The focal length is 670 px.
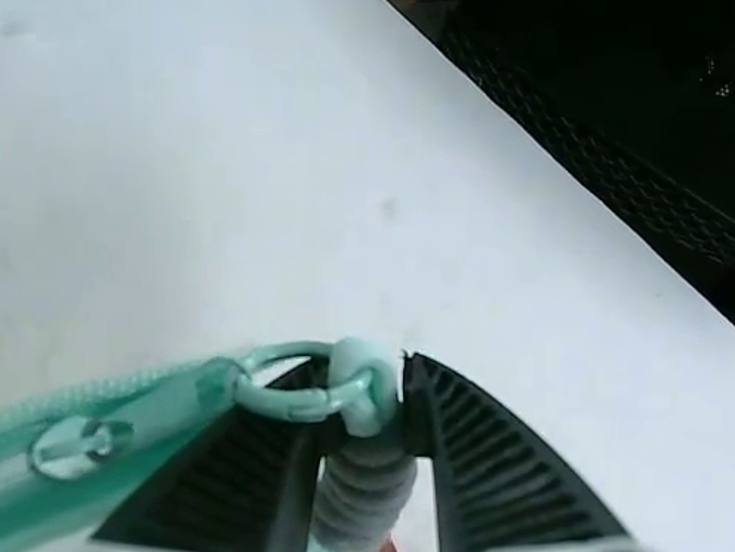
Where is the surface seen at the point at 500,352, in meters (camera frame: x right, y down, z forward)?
(0.078, 0.045, 0.390)

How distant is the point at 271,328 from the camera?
35.5 cm

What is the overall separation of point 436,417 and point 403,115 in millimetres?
358

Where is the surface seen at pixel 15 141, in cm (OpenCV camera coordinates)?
(-18.1, -7.0, 35.6)

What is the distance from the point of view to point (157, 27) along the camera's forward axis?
1.356 ft

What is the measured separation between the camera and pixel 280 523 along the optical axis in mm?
91

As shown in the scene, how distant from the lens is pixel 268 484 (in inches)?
3.79

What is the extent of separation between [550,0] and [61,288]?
45.4 cm

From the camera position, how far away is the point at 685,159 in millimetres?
577

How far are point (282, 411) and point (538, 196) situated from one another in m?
0.37

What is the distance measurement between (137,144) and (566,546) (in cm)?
34.9

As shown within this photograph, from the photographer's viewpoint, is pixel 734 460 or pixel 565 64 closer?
pixel 734 460

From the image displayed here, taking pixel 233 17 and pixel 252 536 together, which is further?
pixel 233 17

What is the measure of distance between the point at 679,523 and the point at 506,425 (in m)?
0.33

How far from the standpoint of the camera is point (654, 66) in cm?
53.8

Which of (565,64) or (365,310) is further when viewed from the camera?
(565,64)

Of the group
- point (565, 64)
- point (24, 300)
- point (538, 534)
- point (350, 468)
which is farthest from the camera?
point (565, 64)

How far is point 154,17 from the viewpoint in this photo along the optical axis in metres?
0.42

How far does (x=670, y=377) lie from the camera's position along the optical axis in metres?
0.42

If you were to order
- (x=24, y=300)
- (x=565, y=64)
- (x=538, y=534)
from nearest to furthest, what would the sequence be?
(x=538, y=534), (x=24, y=300), (x=565, y=64)

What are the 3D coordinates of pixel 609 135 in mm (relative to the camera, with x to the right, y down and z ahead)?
(226, -131, 610)

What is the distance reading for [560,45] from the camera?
58.4 centimetres
